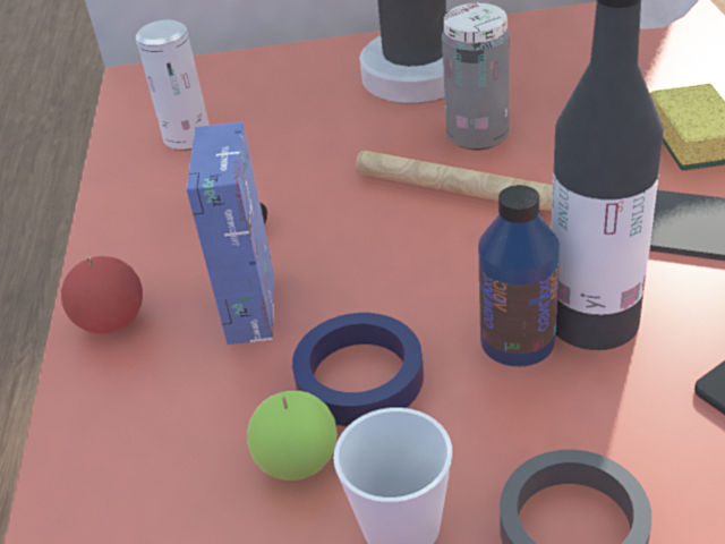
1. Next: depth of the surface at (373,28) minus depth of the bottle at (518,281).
59.0 cm.
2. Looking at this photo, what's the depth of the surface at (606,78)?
63.2 cm.
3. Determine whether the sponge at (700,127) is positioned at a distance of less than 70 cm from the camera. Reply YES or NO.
NO.
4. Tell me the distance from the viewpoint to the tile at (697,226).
86.1 cm.
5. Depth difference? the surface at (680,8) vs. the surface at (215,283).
20.7 cm.
